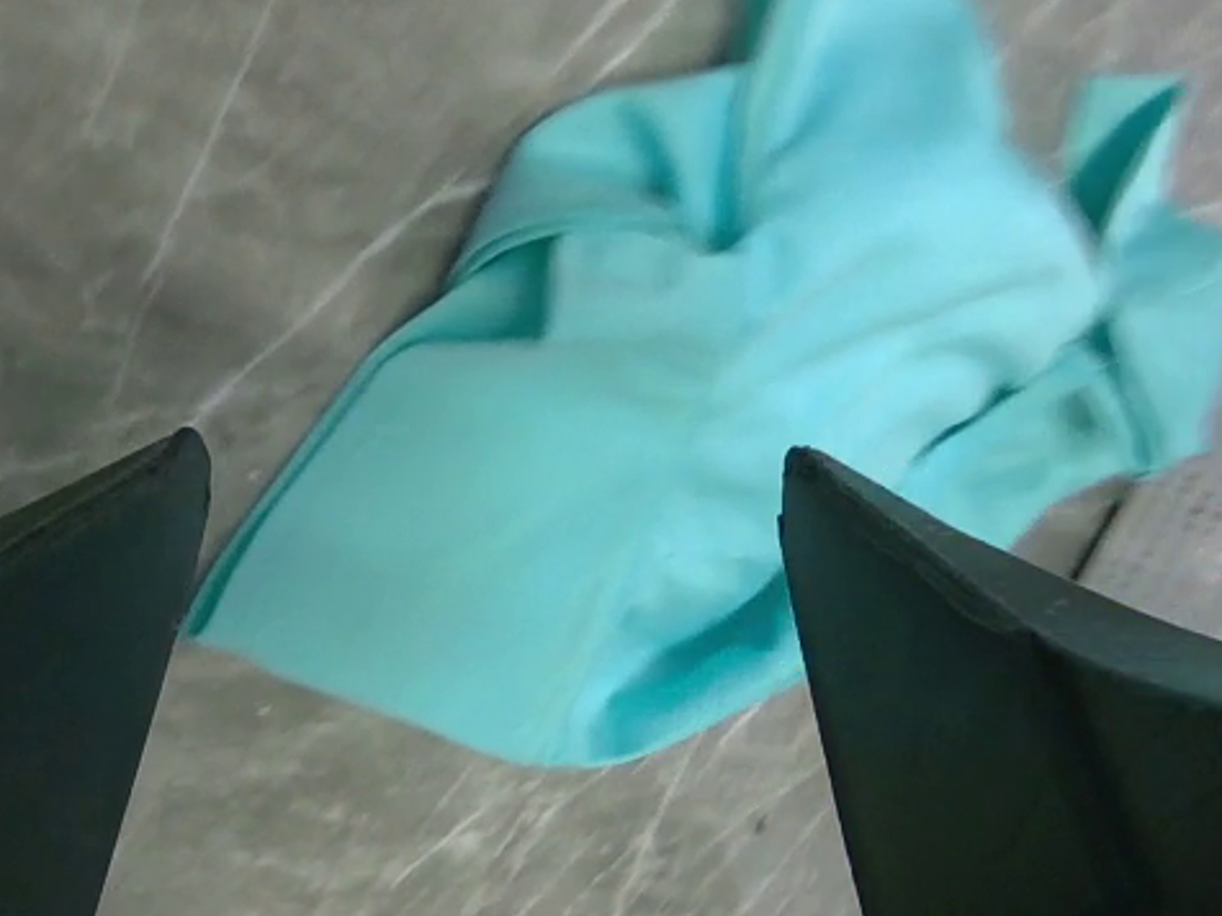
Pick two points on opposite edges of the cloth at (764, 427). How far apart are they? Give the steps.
True size ≈ 24.9 cm
Edge pixels: (522, 761), (1001, 101)
Apparent size = sqrt((1001 - 522)^2 + (761 - 101)^2) = 816 px
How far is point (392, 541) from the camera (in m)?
0.266
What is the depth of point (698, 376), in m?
0.275
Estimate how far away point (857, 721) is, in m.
0.114
